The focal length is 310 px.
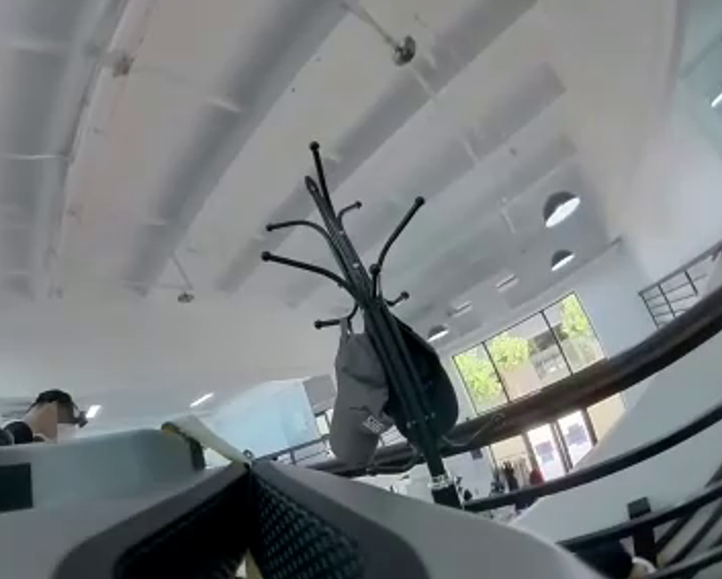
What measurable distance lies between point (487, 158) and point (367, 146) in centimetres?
187.7

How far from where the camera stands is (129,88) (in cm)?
163.5

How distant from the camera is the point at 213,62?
191.8cm

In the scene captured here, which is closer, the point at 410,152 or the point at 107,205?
the point at 107,205

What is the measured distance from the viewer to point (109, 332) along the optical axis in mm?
3224

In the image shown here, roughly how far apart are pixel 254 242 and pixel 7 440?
4176 mm

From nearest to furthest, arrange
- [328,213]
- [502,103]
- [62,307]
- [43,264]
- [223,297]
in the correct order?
[328,213] < [43,264] < [62,307] < [502,103] < [223,297]

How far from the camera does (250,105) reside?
2422mm

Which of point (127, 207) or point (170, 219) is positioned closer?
point (127, 207)

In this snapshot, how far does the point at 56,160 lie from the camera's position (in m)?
1.548

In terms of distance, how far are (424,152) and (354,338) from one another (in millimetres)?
3872

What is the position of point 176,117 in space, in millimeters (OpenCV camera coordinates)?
(-1420, -1499, 2093)

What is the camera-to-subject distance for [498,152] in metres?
4.274

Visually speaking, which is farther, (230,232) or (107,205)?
(230,232)

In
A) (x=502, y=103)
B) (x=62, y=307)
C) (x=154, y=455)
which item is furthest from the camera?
(x=502, y=103)

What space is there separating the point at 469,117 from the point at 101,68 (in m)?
3.848

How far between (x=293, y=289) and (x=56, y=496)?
5541mm

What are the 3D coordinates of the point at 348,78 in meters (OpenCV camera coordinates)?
(-0.004, -1.993, 2.716)

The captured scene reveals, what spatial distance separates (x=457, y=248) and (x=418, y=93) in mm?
3196

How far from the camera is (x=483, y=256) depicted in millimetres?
6370

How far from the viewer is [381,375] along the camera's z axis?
627mm

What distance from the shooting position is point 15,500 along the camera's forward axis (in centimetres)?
4.0

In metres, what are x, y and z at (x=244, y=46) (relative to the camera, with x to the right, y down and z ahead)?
(-0.749, -1.919, 1.956)
